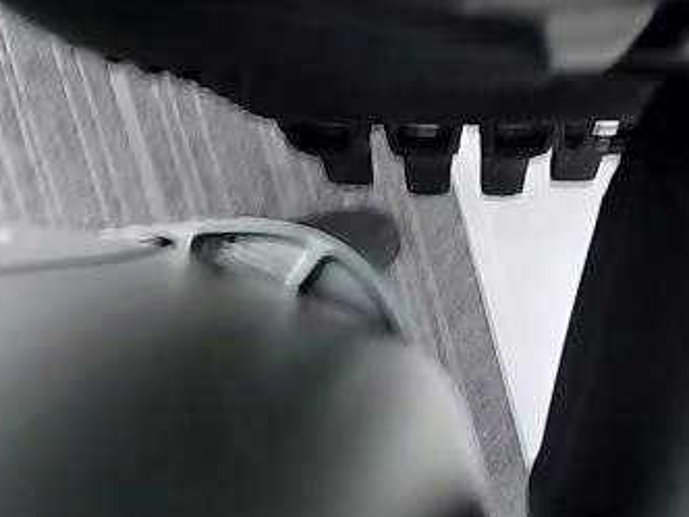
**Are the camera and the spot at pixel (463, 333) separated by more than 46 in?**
no

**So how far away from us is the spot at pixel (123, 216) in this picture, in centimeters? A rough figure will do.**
approximately 59 cm

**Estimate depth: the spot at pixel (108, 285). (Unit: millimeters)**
approximately 165 mm

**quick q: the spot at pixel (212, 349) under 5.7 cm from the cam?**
no

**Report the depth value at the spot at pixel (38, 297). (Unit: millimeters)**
approximately 121 mm

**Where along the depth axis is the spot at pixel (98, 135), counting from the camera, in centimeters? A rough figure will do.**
approximately 59 cm

